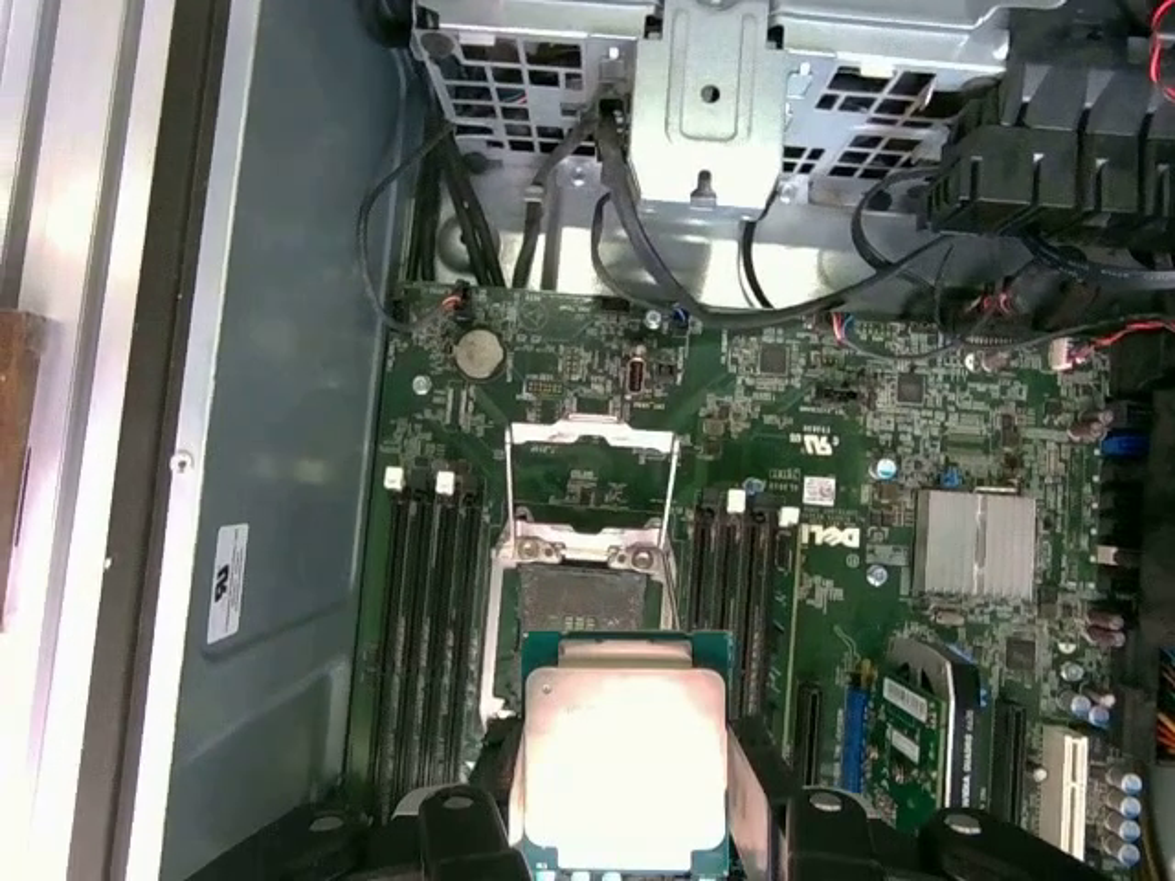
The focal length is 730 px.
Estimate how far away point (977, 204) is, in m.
0.237
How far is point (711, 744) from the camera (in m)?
0.151
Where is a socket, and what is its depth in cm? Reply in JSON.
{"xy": [579, 595], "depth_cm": 29.5}
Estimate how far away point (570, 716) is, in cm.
15.2
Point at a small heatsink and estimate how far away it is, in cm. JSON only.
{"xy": [973, 540], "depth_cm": 28.9}
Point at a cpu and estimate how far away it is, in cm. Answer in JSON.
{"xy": [623, 760], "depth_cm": 15.1}
